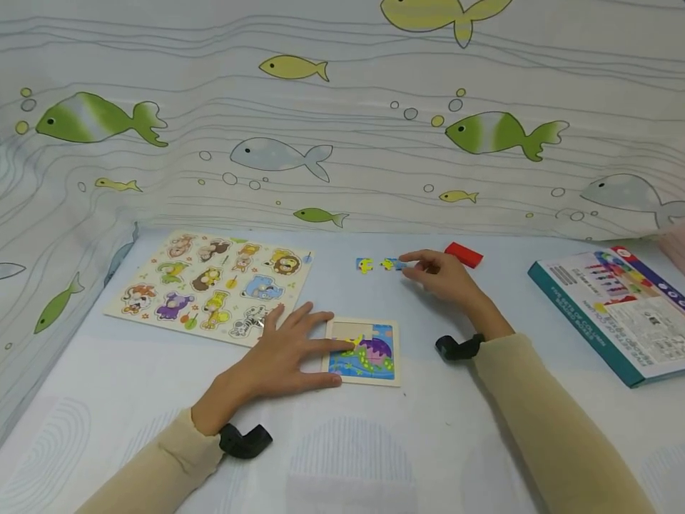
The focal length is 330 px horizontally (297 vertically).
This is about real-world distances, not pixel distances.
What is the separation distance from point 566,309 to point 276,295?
456 mm

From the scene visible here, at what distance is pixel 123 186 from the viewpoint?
0.517m

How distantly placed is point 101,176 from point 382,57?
1.516ft

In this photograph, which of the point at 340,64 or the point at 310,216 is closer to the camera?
the point at 340,64

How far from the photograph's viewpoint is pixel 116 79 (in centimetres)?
42.2

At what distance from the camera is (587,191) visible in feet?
1.944

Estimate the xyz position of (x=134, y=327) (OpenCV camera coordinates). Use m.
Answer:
(-0.319, 0.121, 0.496)

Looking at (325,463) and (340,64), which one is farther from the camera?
(340,64)

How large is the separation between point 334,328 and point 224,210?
330 mm

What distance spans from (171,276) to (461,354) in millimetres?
484

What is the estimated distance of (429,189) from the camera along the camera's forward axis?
592 mm

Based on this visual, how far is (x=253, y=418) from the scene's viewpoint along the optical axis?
408 mm

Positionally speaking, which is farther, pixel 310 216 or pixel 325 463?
pixel 310 216

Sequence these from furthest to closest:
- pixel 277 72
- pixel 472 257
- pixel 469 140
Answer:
pixel 472 257 > pixel 469 140 > pixel 277 72

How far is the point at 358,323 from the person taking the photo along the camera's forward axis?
1.696ft

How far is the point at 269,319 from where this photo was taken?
494 millimetres

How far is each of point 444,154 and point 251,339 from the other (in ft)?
1.443

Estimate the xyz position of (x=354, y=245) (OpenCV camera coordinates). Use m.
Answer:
(0.022, -0.025, 0.645)

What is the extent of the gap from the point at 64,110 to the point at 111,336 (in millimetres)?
353

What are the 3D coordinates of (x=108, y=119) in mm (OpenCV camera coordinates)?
(-328, -215, 450)

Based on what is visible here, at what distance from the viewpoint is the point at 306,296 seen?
1.804 feet

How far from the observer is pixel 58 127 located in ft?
1.370

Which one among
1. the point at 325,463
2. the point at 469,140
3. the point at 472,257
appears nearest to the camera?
the point at 325,463
